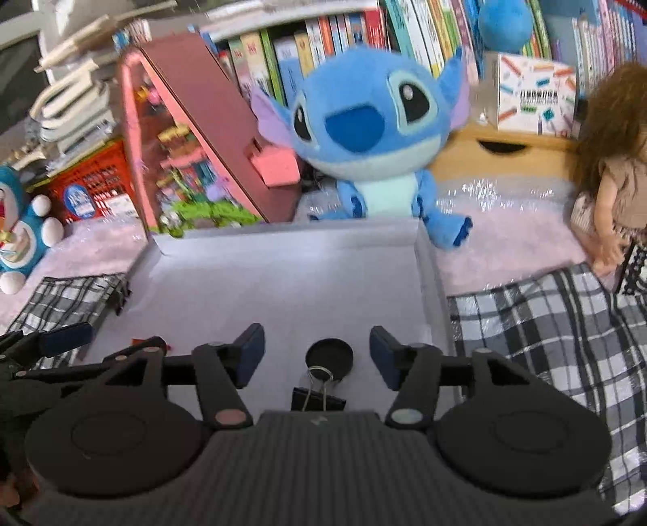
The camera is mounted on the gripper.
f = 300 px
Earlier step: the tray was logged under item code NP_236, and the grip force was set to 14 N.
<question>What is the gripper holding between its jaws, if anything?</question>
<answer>Nothing, the jaws are open.</answer>
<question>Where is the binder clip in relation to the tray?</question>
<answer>The black binder clip is in the grey tray, next to a round black object.</answer>
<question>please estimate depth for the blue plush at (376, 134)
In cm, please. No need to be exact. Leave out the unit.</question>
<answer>21</answer>
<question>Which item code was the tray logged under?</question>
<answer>The tray was logged under item code NP_236.</answer>
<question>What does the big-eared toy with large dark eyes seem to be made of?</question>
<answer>It seems to be made of soft plush fabric.</answer>
